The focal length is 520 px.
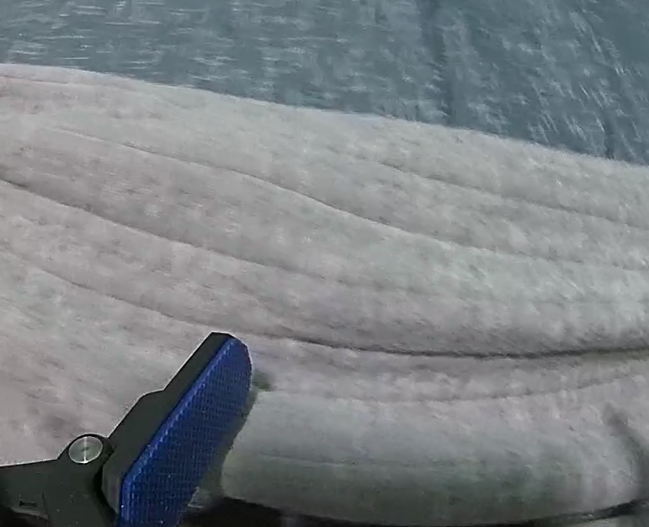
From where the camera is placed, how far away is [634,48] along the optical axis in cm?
26.4

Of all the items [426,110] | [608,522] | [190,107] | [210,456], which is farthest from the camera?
[426,110]

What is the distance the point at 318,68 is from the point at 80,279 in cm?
14.6

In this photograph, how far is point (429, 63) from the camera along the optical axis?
0.234m

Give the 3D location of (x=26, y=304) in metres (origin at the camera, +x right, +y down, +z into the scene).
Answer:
(-0.086, 0.015, 0.130)

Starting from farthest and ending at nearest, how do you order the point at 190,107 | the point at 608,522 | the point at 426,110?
the point at 426,110, the point at 190,107, the point at 608,522

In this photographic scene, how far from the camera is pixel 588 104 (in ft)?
0.750

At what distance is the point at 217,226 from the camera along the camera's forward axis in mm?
141

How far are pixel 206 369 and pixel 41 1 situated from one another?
0.850 feet

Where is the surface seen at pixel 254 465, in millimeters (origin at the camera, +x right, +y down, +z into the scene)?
(-18, 47, 114)

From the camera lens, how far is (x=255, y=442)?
116 mm

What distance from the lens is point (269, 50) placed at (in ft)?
0.754

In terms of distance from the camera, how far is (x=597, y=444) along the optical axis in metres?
0.127

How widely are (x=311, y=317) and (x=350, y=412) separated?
0.088 feet

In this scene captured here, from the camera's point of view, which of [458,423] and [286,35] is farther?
[286,35]

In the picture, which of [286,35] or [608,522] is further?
[286,35]

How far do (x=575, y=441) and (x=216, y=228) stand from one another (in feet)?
0.377

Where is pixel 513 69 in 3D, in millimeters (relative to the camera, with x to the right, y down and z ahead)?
(95, -99, 238)

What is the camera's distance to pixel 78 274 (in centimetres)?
13.7

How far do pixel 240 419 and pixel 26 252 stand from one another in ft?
0.260

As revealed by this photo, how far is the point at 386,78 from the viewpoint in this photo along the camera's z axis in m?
0.225

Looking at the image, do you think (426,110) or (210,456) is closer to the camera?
(210,456)

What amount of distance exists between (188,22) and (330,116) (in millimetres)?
122
